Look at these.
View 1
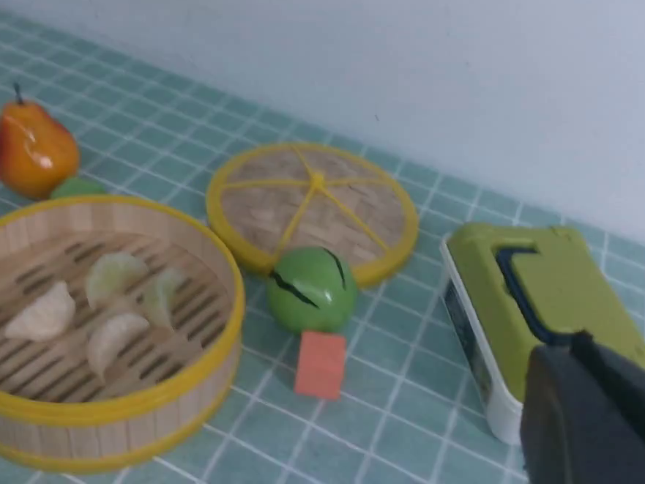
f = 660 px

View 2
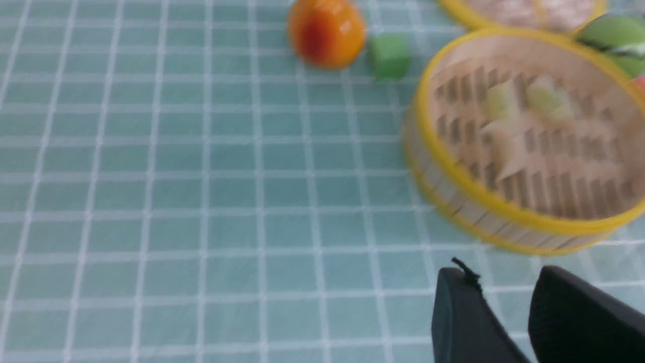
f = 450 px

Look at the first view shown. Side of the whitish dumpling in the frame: left.
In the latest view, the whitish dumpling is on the right.
